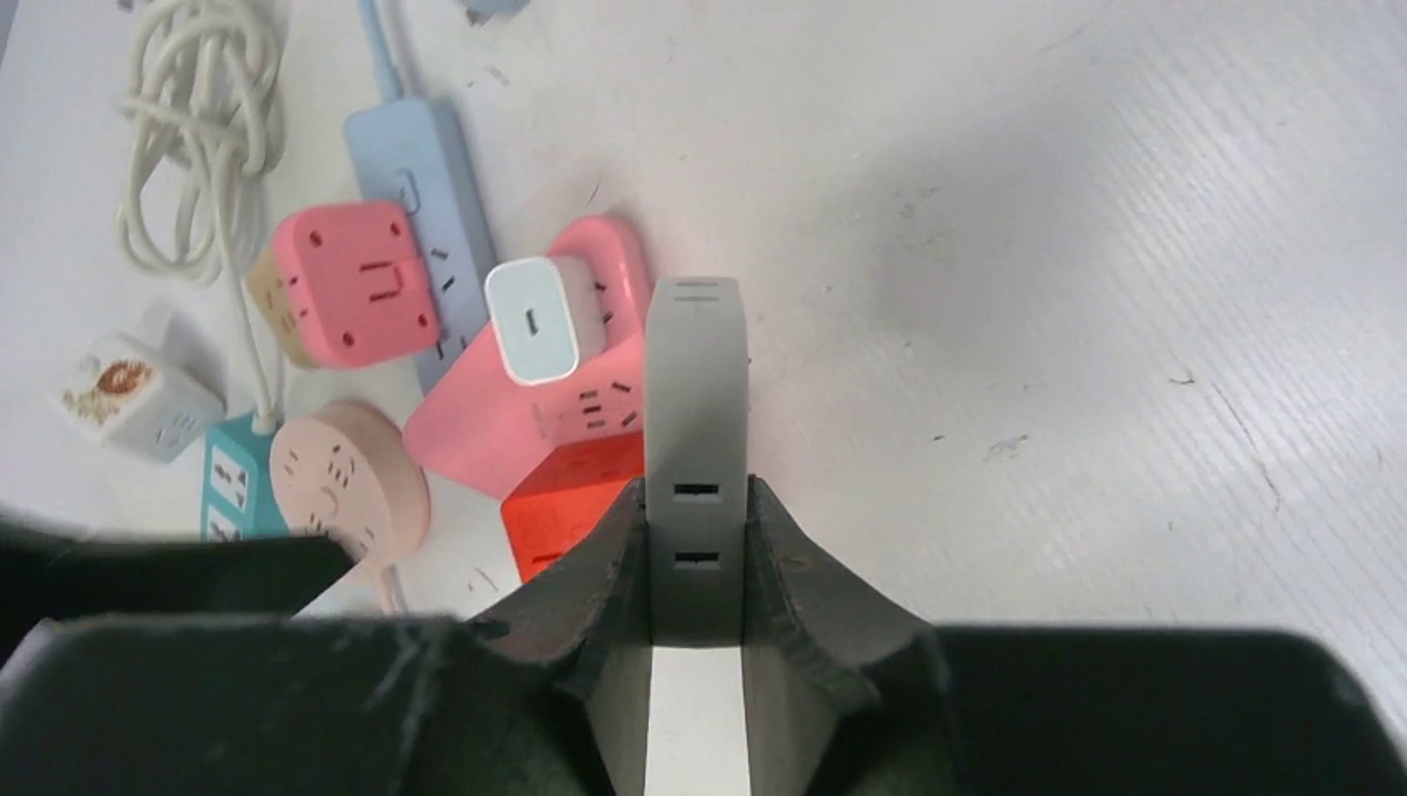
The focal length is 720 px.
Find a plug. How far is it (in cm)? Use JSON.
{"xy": [696, 415], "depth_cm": 11.3}
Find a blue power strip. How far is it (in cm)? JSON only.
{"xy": [423, 166], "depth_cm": 31.5}
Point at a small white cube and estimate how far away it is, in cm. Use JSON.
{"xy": [141, 398], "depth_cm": 42.5}
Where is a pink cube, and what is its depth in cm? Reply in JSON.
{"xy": [352, 282], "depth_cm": 29.2}
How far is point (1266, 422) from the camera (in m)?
0.23
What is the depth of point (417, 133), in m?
0.31
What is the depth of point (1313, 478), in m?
0.23
